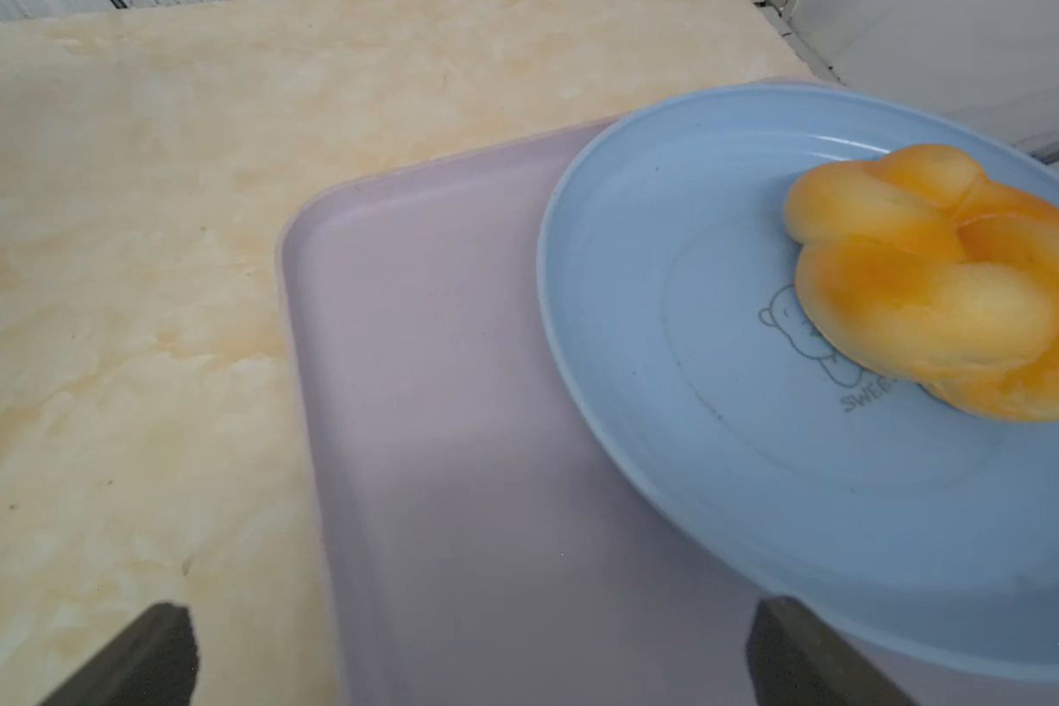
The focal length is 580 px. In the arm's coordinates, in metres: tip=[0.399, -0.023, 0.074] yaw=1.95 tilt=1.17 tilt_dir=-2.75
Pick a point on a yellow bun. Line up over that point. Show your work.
Yellow bun: at (948, 282)
Spot straight below the gripper: (476, 671)
Error right in the picture ≈ 0.131 m
Error up in the picture ≈ 0.080 m
Picture right, in the arm's axes = (cos(yaw), sin(yaw)) = (cos(1.95), sin(1.95)) = (-0.370, 0.929)
Picture up, in the arm's axes = (-sin(yaw), cos(yaw)) = (-0.929, -0.370)
Move = error right * picture right + error up * picture up = 0.131 * (-0.370, 0.929) + 0.080 * (-0.929, -0.370) = (-0.123, 0.092) m
Target = tip + move = (0.399, -0.023) + (-0.123, 0.092) = (0.276, 0.069) m
Distance to move = sqrt((-0.123)^2 + 0.092^2) = 0.154 m
Lined up before moving (within 0.02 m)? 0.154 >= 0.02, so no
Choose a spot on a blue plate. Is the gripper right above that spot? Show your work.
Blue plate: at (681, 282)
Spot straight below the gripper: (476, 671)
Error right in the picture ≈ 0.072 m
Error up in the picture ≈ 0.107 m
Picture right, in the arm's axes = (cos(yaw), sin(yaw)) = (cos(1.95), sin(1.95)) = (-0.370, 0.929)
Picture up, in the arm's axes = (-sin(yaw), cos(yaw)) = (-0.929, -0.370)
Move = error right * picture right + error up * picture up = 0.072 * (-0.370, 0.929) + 0.107 * (-0.929, -0.370) = (-0.126, 0.027) m
Target = tip + move = (0.399, -0.023) + (-0.126, 0.027) = (0.273, 0.004) m
Distance to move = sqrt((-0.126)^2 + 0.027^2) = 0.129 m
Lined up (within 0.02 m)? 0.129 >= 0.02, so no
